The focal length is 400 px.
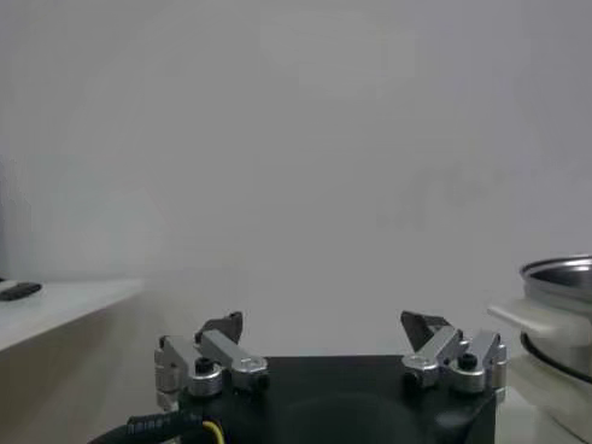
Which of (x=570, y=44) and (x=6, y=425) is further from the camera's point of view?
(x=6, y=425)

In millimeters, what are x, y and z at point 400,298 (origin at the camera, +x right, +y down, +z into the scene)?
(166, 121, 624)

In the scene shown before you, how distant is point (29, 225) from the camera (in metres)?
0.635

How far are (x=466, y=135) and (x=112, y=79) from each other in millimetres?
559

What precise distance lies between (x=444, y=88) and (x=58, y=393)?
0.784 meters

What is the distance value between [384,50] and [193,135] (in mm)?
324

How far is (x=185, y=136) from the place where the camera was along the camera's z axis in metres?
0.623

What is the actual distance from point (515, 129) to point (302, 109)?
1.095 ft

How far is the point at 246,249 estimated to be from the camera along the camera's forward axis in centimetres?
62.6

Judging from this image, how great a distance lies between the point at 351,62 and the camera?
611 mm

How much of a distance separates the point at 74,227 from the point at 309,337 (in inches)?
16.27

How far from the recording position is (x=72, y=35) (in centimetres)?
62.3

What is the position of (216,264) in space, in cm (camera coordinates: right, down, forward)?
(-12.6, 6.8, 62.9)

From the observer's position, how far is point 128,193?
629 millimetres

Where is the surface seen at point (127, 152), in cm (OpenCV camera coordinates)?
(-26.5, -10.9, 62.7)

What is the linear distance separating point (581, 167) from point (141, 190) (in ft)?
2.271

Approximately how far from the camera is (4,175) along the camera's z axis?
24.98 inches

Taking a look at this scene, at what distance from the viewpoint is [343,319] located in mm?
627

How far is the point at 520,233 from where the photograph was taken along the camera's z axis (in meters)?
0.615
